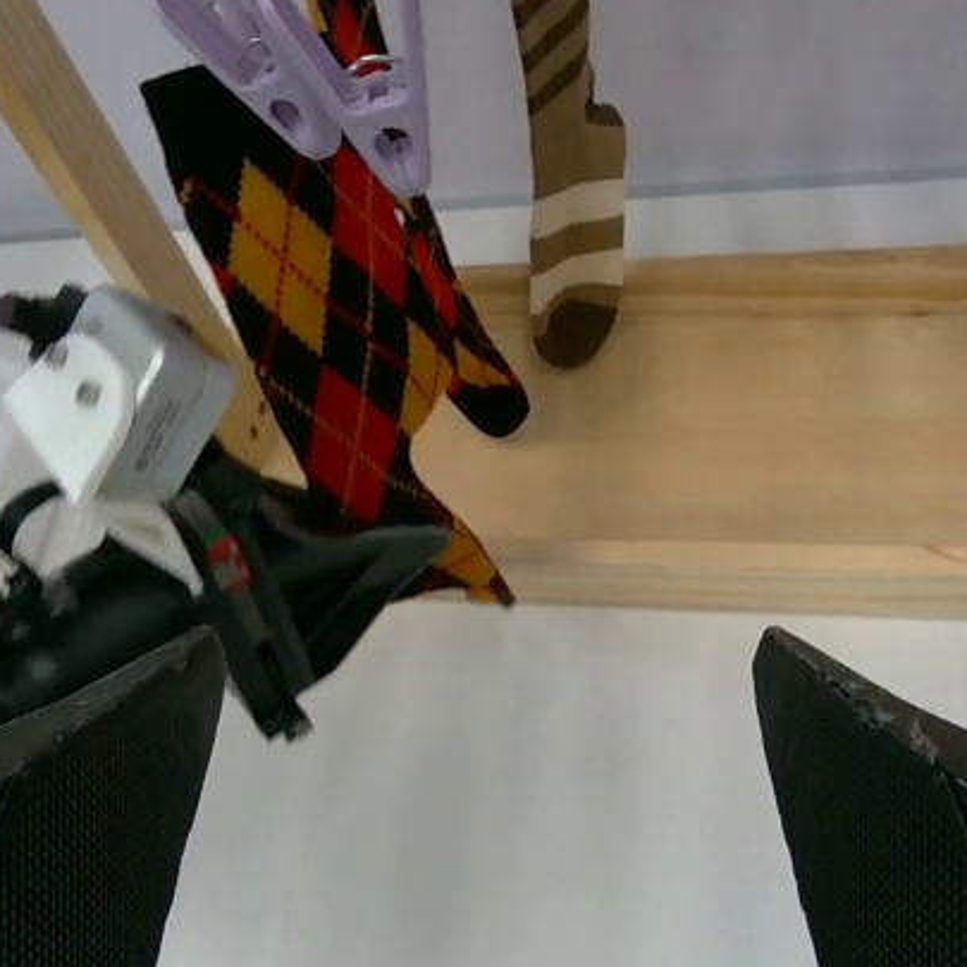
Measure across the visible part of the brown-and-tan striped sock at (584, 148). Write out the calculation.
True size ~ 5.6 cm
Endpoints: (532, 152), (625, 146)
Size in pixels = sqrt((625 - 532)**2 + (152 - 146)**2) = 93 px
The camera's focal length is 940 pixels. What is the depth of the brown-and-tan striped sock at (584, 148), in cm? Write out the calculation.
Distance from the camera = focal length * true size / size in pixels = 940 * 5.6 / 93 = 56.6 cm
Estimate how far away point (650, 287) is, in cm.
63.2
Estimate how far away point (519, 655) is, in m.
0.54
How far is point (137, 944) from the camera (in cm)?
11.3
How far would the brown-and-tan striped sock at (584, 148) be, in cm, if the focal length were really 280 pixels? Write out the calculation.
Distance from the camera = focal length * true size / size in pixels = 280 * 5.6 / 93 = 16.9 cm
